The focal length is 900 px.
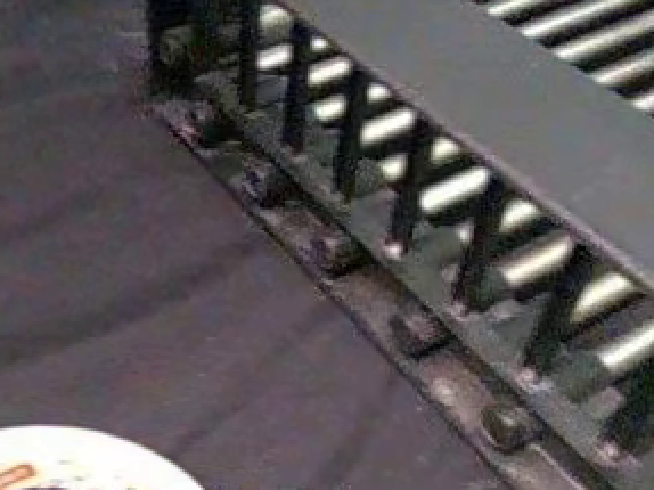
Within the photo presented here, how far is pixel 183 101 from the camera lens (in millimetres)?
285

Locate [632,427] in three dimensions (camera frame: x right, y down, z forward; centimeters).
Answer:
(5.7, 3.5, 17.6)

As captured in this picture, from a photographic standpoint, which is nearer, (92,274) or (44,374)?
(44,374)

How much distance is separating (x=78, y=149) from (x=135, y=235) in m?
0.044

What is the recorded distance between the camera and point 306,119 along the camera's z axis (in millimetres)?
254

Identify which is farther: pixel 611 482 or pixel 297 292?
pixel 297 292

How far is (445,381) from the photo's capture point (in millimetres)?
212

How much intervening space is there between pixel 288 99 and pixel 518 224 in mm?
70

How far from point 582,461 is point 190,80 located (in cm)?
16.2

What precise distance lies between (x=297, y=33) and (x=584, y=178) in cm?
10.1

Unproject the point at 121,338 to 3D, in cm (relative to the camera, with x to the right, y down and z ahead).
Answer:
(-5.2, 2.4, 22.1)

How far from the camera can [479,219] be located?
0.188 meters

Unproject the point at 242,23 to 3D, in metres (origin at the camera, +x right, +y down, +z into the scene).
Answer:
(-0.023, -0.059, 0.244)

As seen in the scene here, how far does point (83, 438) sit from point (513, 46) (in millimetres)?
116

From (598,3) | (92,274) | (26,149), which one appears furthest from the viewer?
(598,3)

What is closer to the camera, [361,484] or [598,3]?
[361,484]

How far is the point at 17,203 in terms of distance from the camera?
255 mm

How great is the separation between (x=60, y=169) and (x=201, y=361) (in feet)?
0.287

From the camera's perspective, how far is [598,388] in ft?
0.630

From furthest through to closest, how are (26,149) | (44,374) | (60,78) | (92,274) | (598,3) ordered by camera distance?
1. (598,3)
2. (60,78)
3. (26,149)
4. (92,274)
5. (44,374)

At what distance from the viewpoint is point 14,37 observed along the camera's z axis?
1.052ft

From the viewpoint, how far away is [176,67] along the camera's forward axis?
280 mm

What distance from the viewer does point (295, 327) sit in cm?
22.9
